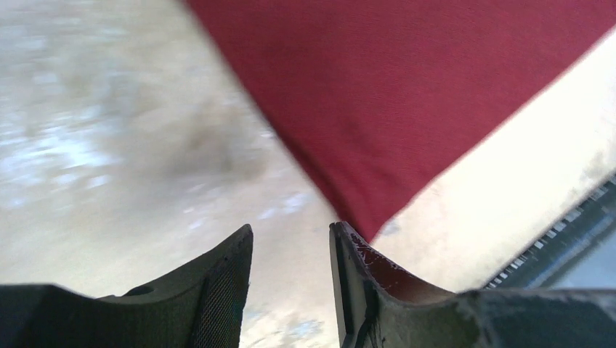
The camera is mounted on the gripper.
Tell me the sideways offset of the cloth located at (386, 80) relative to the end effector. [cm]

I need to move sideways to line up with the cloth located at (386, 80), and the move is 5.2 cm to the right.

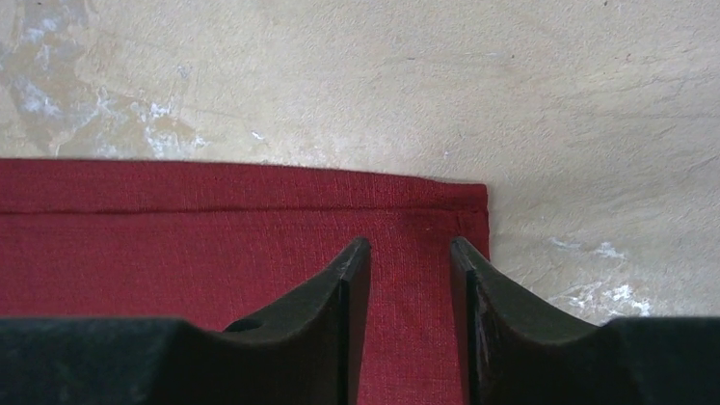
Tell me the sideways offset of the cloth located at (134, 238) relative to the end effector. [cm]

I need to move sideways to line up with the cloth located at (134, 238), and the move is 13.8 cm to the left.

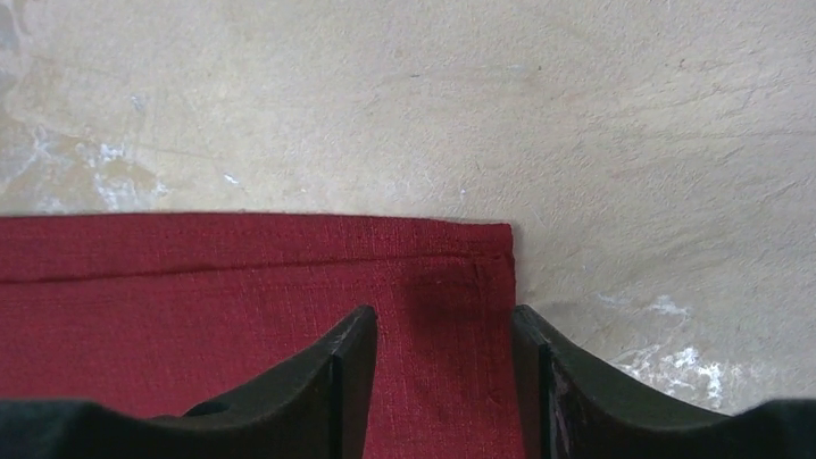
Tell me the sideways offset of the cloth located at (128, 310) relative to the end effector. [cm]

I need to move sideways to line up with the cloth located at (128, 310), and the move is 12.5 cm to the left.

